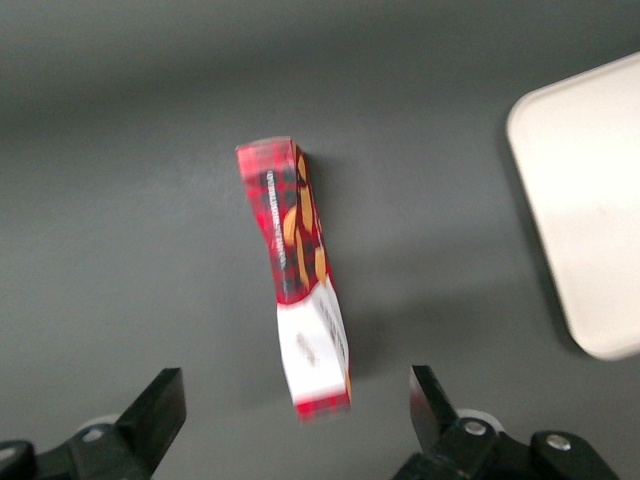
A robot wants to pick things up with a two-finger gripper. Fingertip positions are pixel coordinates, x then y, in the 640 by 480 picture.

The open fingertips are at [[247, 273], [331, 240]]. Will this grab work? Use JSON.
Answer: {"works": true}

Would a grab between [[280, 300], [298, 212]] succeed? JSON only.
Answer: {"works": false, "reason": "too_narrow"}

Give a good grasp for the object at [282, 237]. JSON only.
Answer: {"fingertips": [[253, 290], [346, 289]]}

